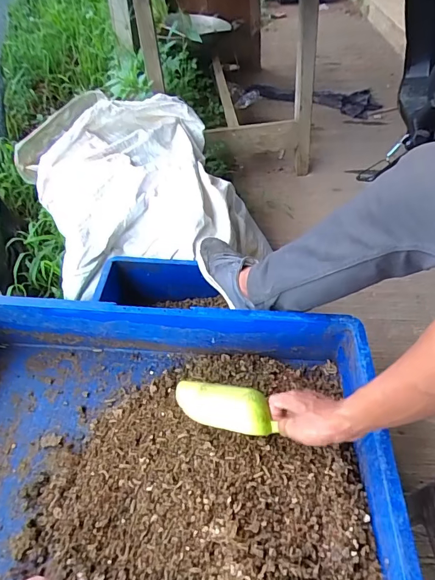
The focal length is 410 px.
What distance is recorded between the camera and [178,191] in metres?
0.998

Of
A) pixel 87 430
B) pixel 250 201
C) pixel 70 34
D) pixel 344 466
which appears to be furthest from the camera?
pixel 70 34

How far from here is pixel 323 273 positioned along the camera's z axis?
599mm

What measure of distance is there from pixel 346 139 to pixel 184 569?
5.362 ft

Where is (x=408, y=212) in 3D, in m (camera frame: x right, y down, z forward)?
(0.211, -0.085, 0.457)

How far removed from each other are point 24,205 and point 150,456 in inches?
36.13

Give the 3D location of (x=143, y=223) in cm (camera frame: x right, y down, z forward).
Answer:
(-17.9, -16.0, 100.2)

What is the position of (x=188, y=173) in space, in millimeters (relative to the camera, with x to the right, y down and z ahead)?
(-72, -284, 1010)

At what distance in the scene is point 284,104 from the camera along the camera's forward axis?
2012 mm

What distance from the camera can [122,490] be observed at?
0.569m

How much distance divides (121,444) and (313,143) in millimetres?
1466

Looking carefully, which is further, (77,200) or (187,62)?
(187,62)

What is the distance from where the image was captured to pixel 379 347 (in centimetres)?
99.2

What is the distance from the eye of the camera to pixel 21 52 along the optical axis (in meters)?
1.788

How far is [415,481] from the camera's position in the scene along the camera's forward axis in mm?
798

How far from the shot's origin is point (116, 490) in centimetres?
57.1

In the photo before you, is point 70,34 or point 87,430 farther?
point 70,34

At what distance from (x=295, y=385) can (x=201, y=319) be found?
192 mm

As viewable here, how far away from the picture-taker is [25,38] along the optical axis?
186.5cm

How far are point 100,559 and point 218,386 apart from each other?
259 mm

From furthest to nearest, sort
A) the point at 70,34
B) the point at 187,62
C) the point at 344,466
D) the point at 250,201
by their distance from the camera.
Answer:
the point at 70,34 → the point at 187,62 → the point at 250,201 → the point at 344,466

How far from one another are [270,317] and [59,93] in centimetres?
161.1
